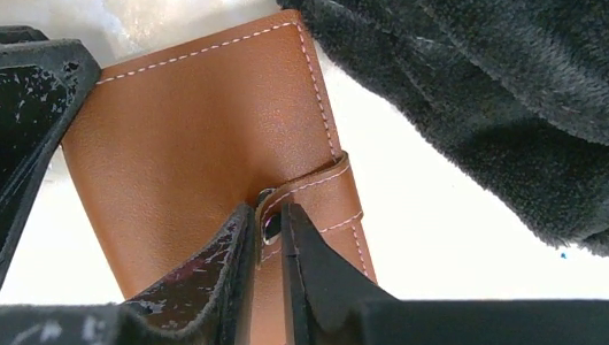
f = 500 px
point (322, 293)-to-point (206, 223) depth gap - 7.1cm.
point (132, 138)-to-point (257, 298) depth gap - 2.3cm.
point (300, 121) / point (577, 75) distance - 7.2cm.
